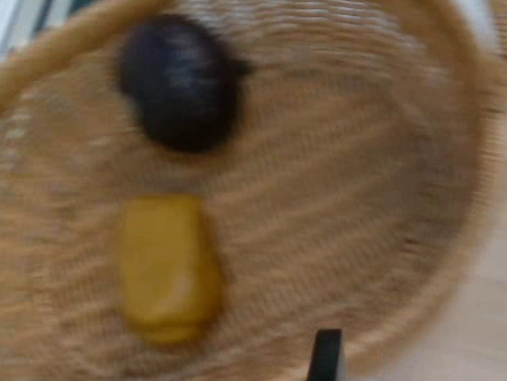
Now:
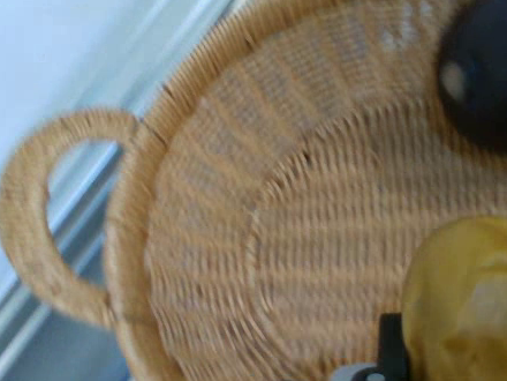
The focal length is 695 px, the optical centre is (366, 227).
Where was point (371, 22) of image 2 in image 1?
[74, 92]
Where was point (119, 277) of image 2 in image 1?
out of view
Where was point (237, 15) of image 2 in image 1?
out of view
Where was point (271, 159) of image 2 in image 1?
[39, 225]
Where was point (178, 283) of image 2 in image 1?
out of view
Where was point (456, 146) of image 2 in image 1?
[178, 161]
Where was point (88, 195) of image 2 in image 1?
out of view
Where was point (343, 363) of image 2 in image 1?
[142, 358]
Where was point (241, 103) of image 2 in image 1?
out of view
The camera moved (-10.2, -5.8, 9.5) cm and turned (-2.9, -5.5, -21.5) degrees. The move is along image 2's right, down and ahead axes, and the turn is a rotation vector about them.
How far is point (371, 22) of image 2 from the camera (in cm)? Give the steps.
Match in image 1: (74, 92)
Lens distortion: small
With the camera's turn undone = (74, 92) rotated by (2.9, 5.5, 21.5) degrees = (219, -24)
Shift in x = 219 - 371 = -152 px
Pixels from centre = 219 - 366 = -147 px
Depth = (focal length · move right - pixels from centre · move ahead) / shift = (695 · (-10.2) - (-147) · 9.5) / (-152) = (-7089 - (-1396.5)) / (-152) = -5692.5 / (-152) = 37.5 cm
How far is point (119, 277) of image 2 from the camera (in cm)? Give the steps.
Match in image 1: out of view, so can't triangulate
Depth ≈ 32.3 cm
